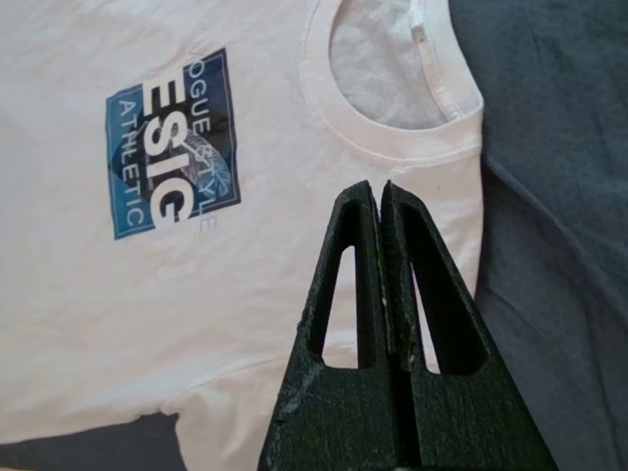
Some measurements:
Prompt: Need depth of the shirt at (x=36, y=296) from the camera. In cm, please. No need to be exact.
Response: Its depth is about 55 cm.

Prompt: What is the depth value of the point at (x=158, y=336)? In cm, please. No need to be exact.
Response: Its depth is about 48 cm.

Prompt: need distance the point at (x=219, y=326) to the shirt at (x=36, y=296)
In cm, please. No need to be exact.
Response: Somewhere around 22 cm.

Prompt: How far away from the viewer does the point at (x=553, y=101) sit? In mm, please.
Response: Maybe 362 mm.

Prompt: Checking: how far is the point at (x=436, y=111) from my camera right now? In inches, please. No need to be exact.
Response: It's about 15 in away.

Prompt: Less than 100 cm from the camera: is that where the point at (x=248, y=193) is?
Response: Yes

